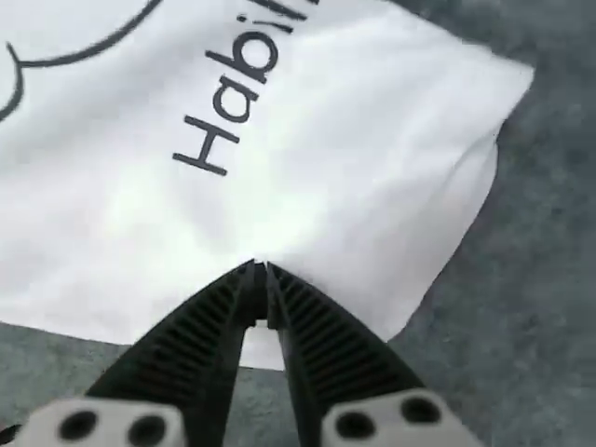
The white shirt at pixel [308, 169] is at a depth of 0.130 metres.
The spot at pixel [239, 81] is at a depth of 0.127 metres.
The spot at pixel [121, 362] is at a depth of 0.091 metres.
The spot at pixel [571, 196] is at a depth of 0.154 metres.
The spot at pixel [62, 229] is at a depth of 0.145 metres.
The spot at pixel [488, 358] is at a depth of 0.192 metres.
